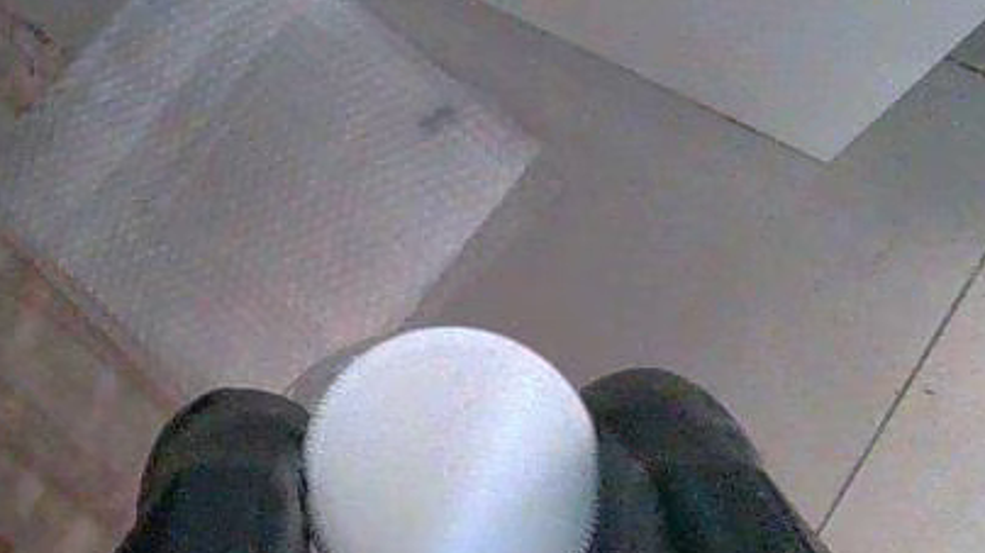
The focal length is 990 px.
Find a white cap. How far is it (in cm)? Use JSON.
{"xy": [449, 442], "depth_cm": 8.7}
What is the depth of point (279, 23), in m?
0.68
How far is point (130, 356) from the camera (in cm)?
70.2
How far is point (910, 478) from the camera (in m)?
0.60
